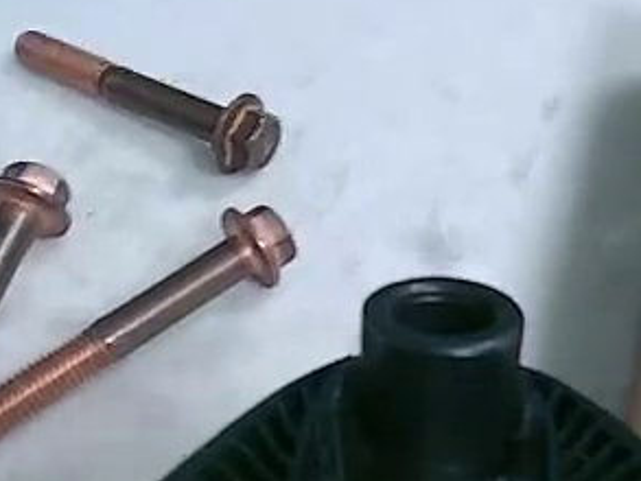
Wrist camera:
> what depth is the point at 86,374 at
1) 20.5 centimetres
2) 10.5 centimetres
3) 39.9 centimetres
1)
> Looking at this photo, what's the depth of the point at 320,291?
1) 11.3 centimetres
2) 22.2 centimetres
2)
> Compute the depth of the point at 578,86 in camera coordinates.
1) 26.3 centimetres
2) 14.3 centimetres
1)
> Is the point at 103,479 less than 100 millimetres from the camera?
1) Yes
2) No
2)
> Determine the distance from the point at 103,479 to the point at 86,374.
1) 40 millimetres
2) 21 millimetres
2)
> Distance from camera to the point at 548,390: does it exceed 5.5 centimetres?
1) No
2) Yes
2)
